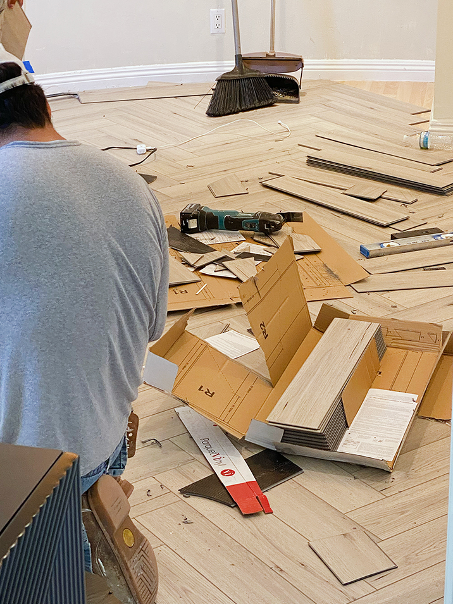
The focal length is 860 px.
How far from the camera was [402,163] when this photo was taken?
145 inches

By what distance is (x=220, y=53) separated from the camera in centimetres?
513

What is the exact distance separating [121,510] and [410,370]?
2.90ft

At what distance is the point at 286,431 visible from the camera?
1.84m

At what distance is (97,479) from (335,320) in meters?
0.89

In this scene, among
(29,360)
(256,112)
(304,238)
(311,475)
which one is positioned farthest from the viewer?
(256,112)

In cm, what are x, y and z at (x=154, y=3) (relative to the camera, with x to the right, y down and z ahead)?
(-42, -175, 492)

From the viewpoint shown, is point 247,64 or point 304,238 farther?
point 247,64

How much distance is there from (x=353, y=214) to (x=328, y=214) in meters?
0.09

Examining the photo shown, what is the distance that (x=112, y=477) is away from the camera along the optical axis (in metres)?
1.45

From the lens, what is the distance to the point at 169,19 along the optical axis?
499cm

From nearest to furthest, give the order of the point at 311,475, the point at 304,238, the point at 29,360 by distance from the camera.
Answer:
1. the point at 29,360
2. the point at 311,475
3. the point at 304,238

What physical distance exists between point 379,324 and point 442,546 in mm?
674

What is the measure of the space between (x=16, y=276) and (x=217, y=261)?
1.57 m

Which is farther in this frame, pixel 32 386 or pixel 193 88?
pixel 193 88

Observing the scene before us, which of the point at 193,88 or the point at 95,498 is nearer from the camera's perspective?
the point at 95,498

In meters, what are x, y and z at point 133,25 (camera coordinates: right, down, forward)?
(-0.55, -1.63, 4.95)

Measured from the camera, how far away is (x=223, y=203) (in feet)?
10.8

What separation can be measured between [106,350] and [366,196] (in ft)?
7.13

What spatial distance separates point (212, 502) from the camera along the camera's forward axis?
1.75 meters

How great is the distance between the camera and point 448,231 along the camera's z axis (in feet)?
9.96

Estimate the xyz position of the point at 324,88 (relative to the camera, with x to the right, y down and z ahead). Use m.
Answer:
(0.57, -1.24, 4.94)

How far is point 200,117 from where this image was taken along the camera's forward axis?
174 inches
